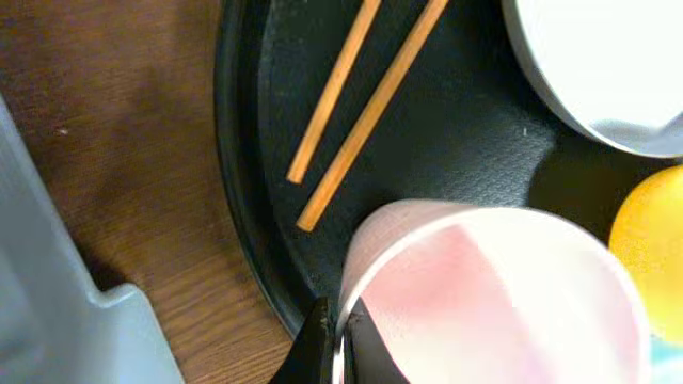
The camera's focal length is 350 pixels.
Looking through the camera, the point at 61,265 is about 10.7 cm away.
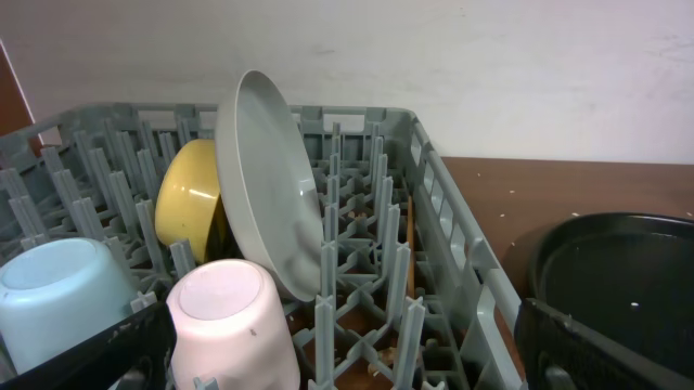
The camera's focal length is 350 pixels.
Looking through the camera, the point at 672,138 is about 60.3 cm away.
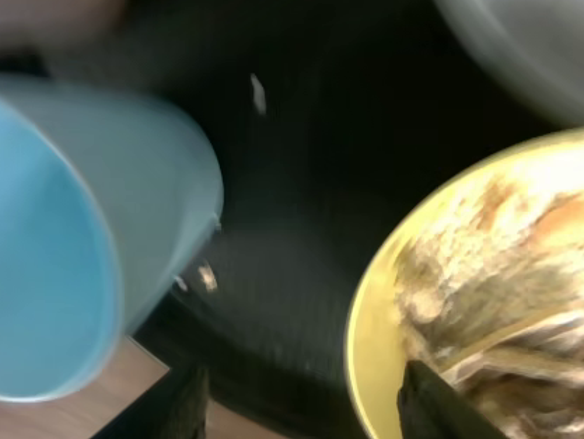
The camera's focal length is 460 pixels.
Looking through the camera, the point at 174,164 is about 15.1 cm away.
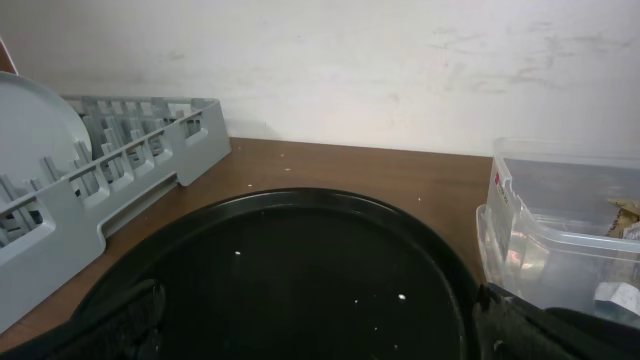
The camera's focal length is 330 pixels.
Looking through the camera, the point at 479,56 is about 50.9 cm away.
